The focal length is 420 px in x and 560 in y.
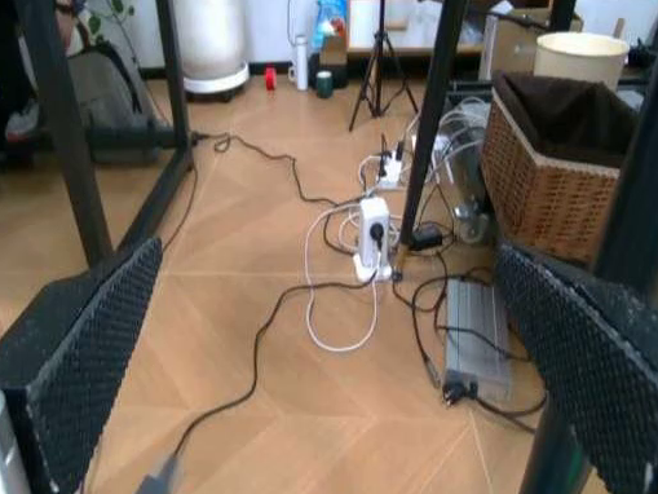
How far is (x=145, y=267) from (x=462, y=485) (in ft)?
2.62

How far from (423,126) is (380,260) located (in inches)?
12.52

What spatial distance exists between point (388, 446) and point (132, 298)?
31.30 inches

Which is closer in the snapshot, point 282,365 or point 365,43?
point 282,365

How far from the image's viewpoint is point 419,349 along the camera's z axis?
101.4cm

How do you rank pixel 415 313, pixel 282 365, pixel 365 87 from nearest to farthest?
pixel 282 365 → pixel 415 313 → pixel 365 87

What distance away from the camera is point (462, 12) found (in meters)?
0.84

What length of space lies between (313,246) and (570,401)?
1210 millimetres

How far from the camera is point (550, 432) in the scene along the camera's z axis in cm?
38.5

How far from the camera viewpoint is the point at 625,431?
0.273 ft

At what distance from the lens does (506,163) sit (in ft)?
3.61

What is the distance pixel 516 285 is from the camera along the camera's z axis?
0.391 feet

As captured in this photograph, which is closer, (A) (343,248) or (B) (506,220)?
(B) (506,220)

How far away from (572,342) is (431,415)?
0.84 m

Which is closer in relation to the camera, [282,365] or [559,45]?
[282,365]

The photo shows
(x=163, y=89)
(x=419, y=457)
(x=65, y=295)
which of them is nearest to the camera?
(x=65, y=295)

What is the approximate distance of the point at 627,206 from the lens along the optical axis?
0.967 feet

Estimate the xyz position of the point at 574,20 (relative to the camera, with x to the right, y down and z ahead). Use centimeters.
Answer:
(106.6, -74.2, 191.0)

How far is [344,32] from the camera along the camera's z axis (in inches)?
87.80

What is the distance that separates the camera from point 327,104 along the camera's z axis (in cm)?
216.6

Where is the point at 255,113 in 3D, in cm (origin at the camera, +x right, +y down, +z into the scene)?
(-37.3, -50.7, 209.2)

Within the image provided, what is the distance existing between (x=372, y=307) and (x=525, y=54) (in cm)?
137.0

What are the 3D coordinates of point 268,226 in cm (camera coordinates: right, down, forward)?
(-20.2, -5.0, 137.5)
